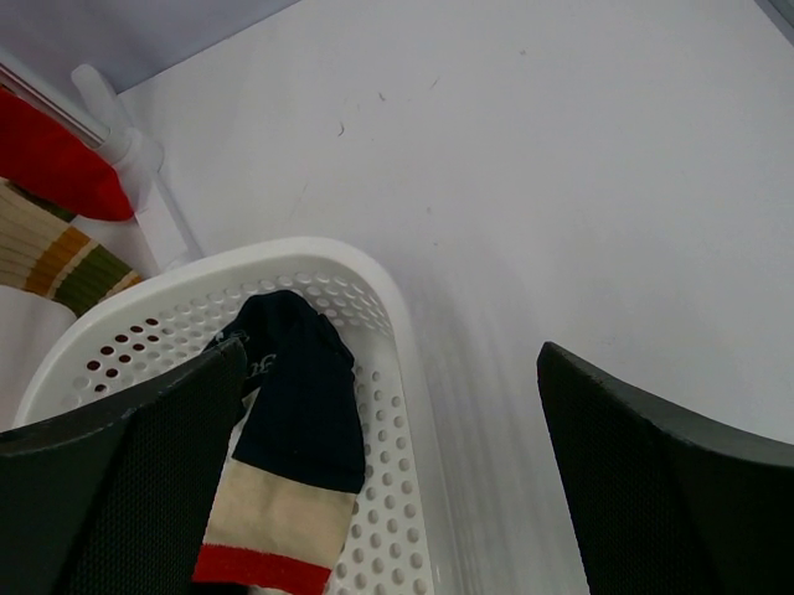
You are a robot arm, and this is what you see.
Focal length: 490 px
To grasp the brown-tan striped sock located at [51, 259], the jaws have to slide left.
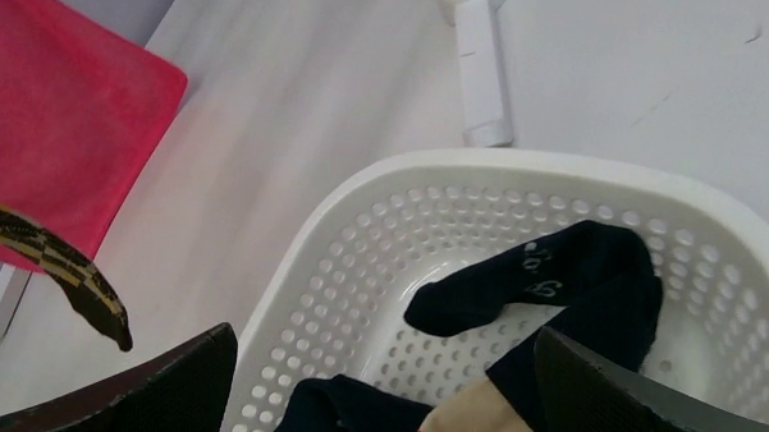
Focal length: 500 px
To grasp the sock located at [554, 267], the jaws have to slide right.
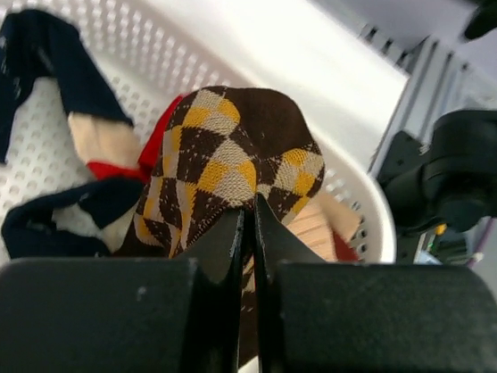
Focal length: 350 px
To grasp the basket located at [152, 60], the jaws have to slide left.
